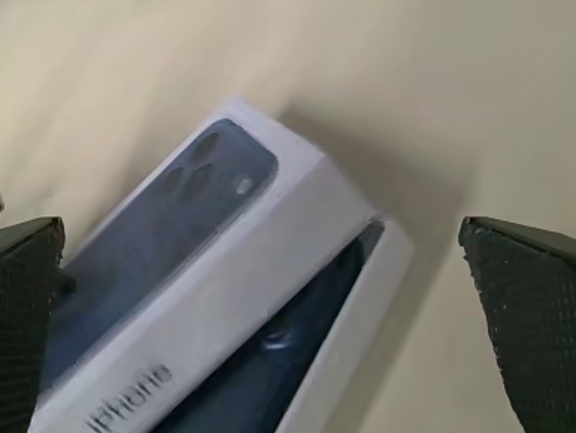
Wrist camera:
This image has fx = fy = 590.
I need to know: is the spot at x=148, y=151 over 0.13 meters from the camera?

Yep

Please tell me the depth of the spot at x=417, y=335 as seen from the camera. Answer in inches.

Close to 6.4 inches.

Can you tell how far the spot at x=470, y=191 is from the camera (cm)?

It's about 17.6 centimeters away.

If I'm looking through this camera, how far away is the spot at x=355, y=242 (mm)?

About 175 millimeters from the camera.

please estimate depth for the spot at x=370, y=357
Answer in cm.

Around 16.6 centimeters.

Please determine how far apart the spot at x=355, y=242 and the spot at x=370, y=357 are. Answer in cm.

My estimate is 3.2 centimeters.

